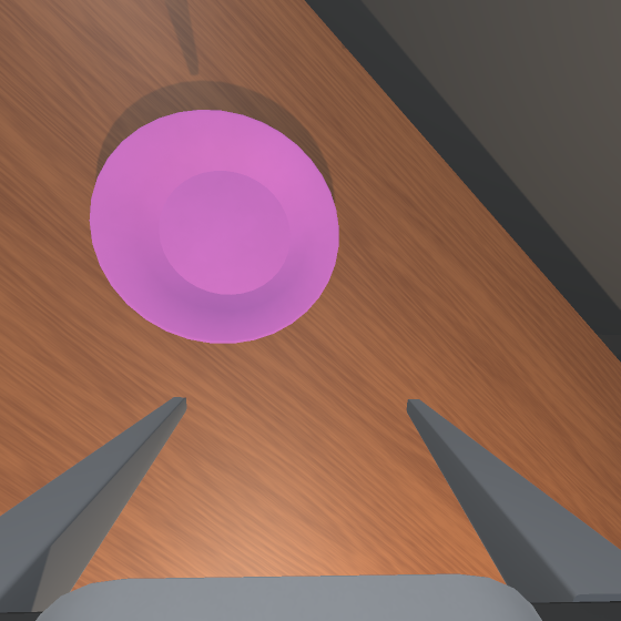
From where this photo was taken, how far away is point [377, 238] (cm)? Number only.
32.2
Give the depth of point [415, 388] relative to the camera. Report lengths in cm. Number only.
32.3
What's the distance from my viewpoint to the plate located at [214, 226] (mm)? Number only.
274
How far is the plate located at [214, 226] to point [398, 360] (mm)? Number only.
244
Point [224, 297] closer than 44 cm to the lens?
Yes
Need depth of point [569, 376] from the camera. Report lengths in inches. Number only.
15.1
